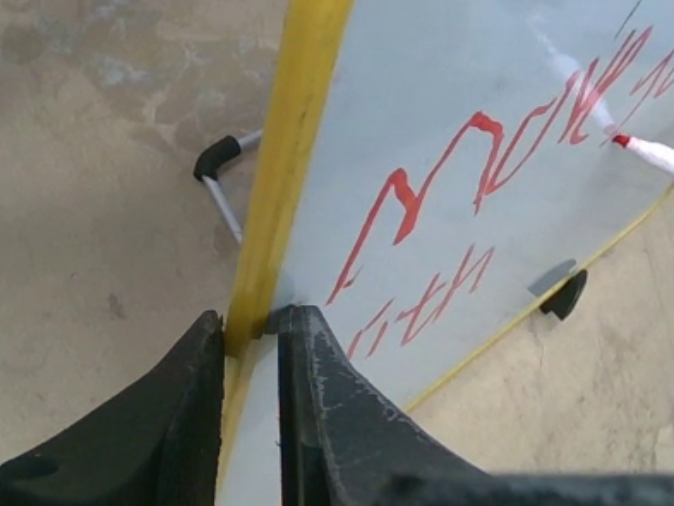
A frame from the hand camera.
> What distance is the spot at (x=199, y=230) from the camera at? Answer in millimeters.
The depth is 333 mm.
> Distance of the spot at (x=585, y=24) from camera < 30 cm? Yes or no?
yes
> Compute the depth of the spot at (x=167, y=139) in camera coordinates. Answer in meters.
Somewhere near 0.334 m.
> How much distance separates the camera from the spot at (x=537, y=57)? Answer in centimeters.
The camera is 14.1 cm from the spot at (x=537, y=57).
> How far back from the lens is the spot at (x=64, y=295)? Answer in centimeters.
I'd estimate 29.6 cm.
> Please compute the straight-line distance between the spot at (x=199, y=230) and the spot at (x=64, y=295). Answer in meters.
Approximately 0.067 m.
